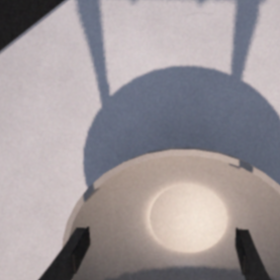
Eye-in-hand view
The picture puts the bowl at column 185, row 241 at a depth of 20.9 cm.
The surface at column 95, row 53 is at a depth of 18.4 cm.
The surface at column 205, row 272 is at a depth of 20.8 cm.
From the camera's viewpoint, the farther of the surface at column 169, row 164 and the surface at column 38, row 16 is the surface at column 38, row 16.
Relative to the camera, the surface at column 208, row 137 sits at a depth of 18.7 cm.
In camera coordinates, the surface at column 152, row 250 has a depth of 21.5 cm.
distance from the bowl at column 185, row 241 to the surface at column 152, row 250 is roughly 2.4 cm
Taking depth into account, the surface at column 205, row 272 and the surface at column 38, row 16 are 112.2 cm apart.
